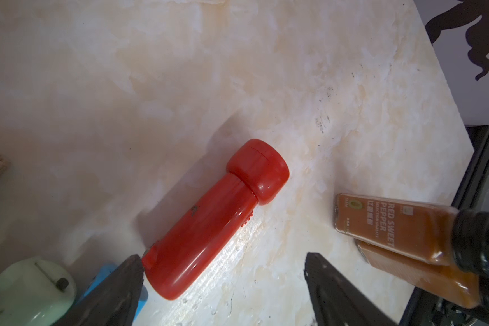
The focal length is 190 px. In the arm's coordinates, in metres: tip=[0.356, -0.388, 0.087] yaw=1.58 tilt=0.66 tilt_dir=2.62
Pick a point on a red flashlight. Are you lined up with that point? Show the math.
Red flashlight: at (212, 220)
Going straight down, the gripper lands at: (203, 245)
Error right in the picture: about 0.006 m
Error up in the picture: about 0.015 m
Picture right, in the arm's axes = (cos(yaw), sin(yaw)) = (cos(1.58), sin(1.58)) = (-0.009, 1.000)
Picture up, in the arm's axes = (-sin(yaw), cos(yaw)) = (-1.000, -0.009)
Move = error right * picture right + error up * picture up = 0.006 * (-0.009, 1.000) + 0.015 * (-1.000, -0.009) = (-0.015, 0.006) m
Goal = tip + move = (0.356, -0.388) + (-0.015, 0.006) = (0.341, -0.382) m
Distance to move = sqrt((-0.015)^2 + 0.006^2) = 0.016 m
Lined up (within 0.02 m)? 0.016 < 0.02, so yes
